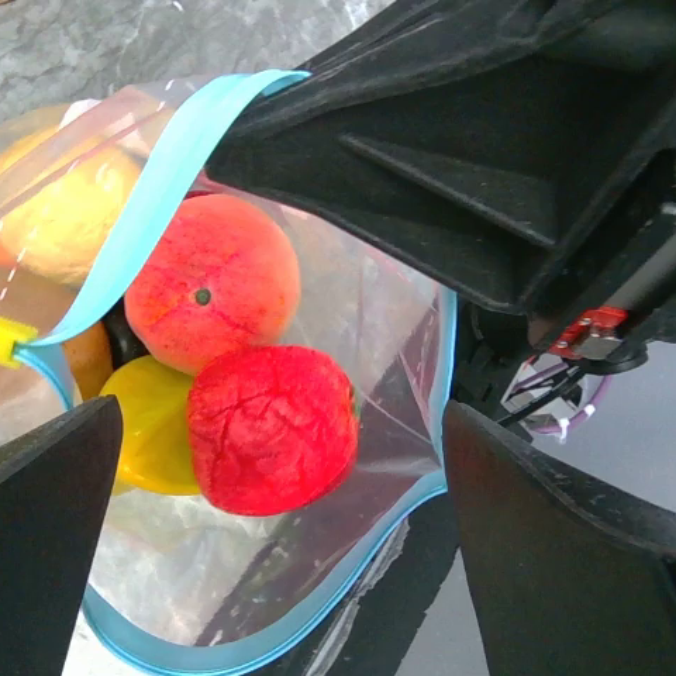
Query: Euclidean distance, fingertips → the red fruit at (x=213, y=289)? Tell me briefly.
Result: The Euclidean distance from the gripper fingertips to the red fruit at (x=213, y=289) is 103 millimetres.
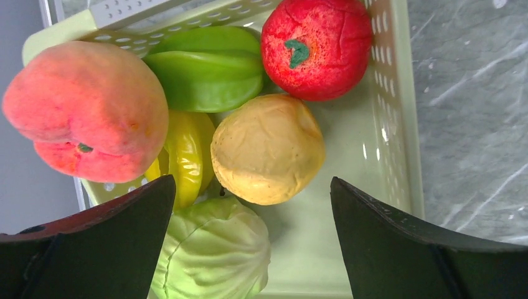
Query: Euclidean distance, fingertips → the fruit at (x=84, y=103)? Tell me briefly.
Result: The Euclidean distance from the gripper fingertips to the fruit at (x=84, y=103) is 90 millimetres.
